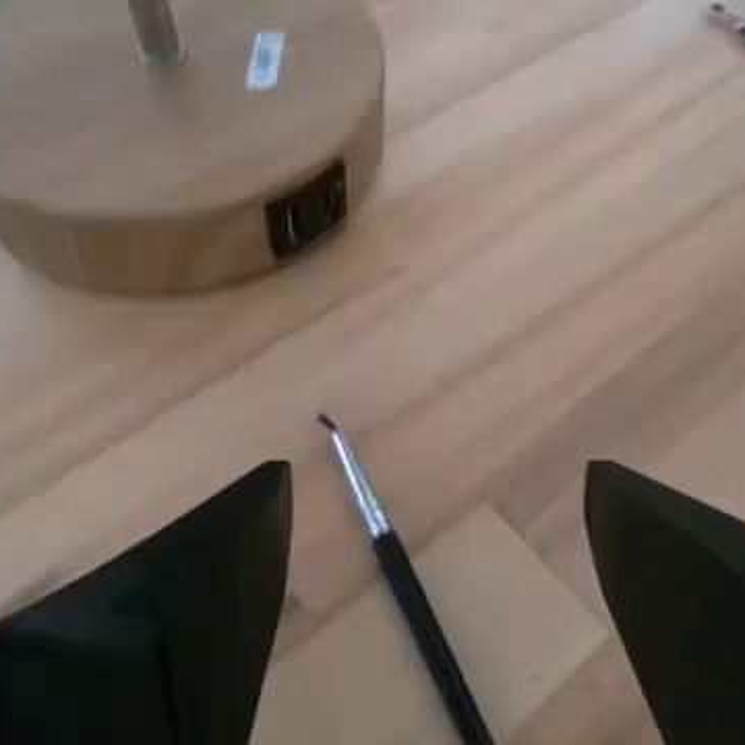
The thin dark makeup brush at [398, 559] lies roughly 2.0 inches from the fingertips.
